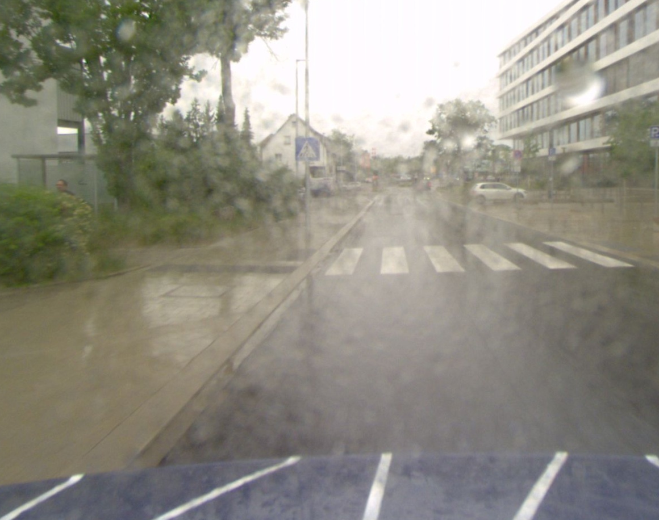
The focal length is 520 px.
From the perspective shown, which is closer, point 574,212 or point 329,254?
point 329,254

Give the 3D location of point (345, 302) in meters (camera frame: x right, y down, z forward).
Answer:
(0.29, 0.59, 7.64)

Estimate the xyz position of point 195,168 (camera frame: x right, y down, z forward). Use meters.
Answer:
(-5.69, -4.06, 23.11)

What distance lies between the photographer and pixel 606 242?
1271 centimetres

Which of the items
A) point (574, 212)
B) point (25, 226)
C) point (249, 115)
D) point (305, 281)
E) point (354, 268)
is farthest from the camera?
point (249, 115)

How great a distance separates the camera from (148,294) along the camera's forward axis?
8.40m

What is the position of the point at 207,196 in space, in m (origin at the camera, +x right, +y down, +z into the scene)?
(-4.98, -2.78, 22.44)

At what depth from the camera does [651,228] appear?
609 inches

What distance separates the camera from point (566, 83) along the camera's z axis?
61.5 meters

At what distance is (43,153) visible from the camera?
2120cm

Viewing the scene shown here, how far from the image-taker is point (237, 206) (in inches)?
882

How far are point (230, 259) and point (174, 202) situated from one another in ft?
33.3

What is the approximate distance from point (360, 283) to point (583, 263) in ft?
15.2

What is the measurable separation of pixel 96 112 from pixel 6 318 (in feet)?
29.3

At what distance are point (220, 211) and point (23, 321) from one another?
42.9ft

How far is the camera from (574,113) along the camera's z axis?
59.1 metres

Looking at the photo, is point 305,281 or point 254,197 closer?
point 305,281

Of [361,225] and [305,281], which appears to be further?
[361,225]

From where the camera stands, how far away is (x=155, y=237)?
549 inches

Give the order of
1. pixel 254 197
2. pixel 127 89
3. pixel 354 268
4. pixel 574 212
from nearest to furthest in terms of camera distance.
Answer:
pixel 354 268, pixel 127 89, pixel 254 197, pixel 574 212

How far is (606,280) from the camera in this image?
27.0ft

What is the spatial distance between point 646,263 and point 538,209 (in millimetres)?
17996

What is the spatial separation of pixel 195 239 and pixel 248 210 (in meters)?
5.81
